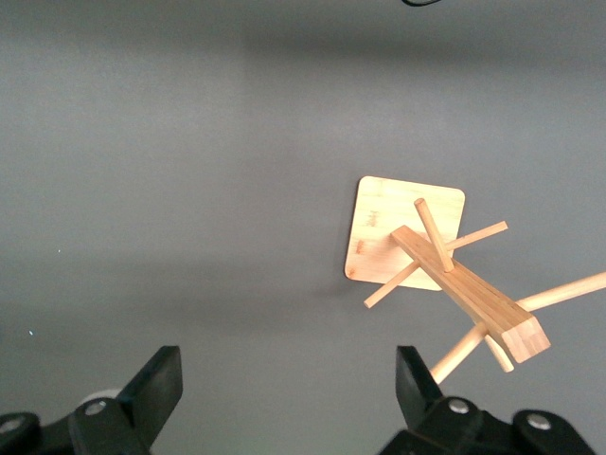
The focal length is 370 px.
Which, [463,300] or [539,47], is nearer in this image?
[463,300]

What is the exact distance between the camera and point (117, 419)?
0.335 feet

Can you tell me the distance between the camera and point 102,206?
56.3cm

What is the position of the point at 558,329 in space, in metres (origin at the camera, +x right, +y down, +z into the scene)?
(0.415, 0.165, 0.596)

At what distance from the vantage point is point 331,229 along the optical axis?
1.863 feet

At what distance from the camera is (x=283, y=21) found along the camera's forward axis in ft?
1.692

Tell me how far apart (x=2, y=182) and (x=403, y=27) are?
25.32 inches

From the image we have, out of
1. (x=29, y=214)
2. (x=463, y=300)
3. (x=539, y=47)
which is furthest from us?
(x=29, y=214)

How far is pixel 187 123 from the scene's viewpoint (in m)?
0.541

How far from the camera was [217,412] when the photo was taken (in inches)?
24.56

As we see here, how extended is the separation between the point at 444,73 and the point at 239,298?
1.508 ft

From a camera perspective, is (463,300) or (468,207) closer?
(463,300)

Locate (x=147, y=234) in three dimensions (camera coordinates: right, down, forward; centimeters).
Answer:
(-24.8, 0.9, 57.1)

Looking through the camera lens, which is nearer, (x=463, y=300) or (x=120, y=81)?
(x=463, y=300)

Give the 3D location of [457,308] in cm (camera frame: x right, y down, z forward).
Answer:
(24.6, 12.9, 59.0)

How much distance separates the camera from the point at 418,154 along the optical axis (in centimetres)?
54.8

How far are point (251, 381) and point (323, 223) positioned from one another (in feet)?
0.965

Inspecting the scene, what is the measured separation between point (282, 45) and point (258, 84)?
64mm

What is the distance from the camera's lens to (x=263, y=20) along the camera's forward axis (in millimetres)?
516

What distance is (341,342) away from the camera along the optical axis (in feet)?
1.971

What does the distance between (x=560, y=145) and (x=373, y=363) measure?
1.459 ft

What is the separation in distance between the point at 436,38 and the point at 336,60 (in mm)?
145

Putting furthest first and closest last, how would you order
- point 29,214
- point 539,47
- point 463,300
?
point 29,214, point 539,47, point 463,300
